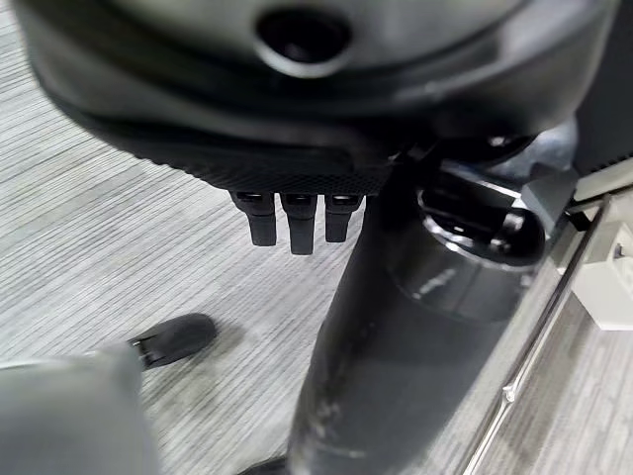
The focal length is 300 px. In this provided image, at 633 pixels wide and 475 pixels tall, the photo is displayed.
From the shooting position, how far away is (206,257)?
1.927 ft

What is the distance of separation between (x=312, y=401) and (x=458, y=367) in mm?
37

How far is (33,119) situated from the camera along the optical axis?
0.52 meters

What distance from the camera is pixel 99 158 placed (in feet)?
1.80

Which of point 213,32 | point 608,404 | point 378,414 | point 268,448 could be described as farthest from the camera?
point 608,404

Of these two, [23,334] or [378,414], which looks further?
[23,334]

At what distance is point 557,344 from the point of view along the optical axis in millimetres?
919

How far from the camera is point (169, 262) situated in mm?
562

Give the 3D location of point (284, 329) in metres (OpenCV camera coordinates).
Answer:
(-0.095, 0.161, 0.621)

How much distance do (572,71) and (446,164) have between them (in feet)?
0.07

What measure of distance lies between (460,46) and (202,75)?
3.8 cm

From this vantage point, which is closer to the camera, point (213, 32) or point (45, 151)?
point (213, 32)

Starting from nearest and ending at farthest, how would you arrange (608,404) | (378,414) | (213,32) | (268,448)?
(213,32) → (378,414) → (268,448) → (608,404)

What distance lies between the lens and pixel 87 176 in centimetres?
53.7

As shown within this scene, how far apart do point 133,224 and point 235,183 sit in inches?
22.60

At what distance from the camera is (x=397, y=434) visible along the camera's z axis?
0.224ft

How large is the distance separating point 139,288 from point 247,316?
19.4 cm

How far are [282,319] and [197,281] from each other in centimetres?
18.1

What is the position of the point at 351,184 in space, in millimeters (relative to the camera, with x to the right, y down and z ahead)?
(5, -17, 78)

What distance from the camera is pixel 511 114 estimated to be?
4.9 cm

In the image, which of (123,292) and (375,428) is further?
(123,292)

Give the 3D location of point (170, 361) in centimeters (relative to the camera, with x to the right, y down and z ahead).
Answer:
(-24.1, 16.8, 45.9)

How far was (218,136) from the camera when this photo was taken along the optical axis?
0.179 feet
